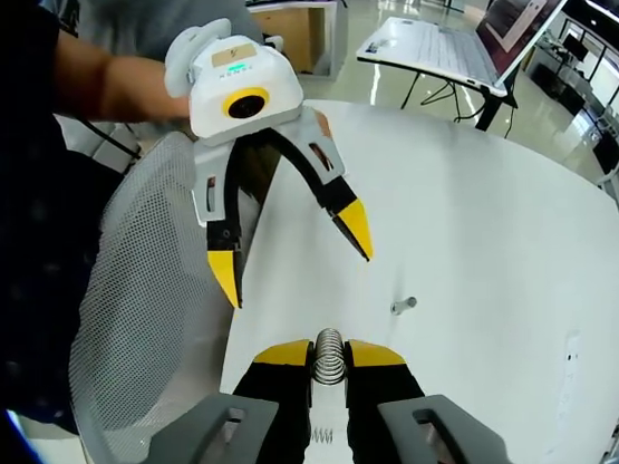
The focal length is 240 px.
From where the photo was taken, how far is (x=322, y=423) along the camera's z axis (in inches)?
8.26

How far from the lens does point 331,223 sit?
1.055ft

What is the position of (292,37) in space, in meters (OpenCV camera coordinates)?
(-0.155, -1.519, 1.372)

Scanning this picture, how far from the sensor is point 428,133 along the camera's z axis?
0.39 meters

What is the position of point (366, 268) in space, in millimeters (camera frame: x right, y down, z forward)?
(72, 46, 290)

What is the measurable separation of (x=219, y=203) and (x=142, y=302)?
0.485ft

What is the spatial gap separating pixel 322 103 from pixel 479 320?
1.589 feet

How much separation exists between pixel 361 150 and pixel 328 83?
1.68 meters

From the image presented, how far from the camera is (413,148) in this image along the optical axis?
14.68 inches

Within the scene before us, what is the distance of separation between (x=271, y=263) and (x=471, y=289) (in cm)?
27.6

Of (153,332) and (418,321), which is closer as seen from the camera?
(153,332)

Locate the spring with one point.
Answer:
(331, 356)

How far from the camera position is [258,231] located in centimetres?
32.6

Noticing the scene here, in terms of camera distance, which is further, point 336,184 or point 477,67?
point 477,67

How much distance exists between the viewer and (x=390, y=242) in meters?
0.30

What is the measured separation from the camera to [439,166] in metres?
0.35

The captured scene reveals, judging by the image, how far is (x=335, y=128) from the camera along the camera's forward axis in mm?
405

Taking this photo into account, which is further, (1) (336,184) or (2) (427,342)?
(2) (427,342)
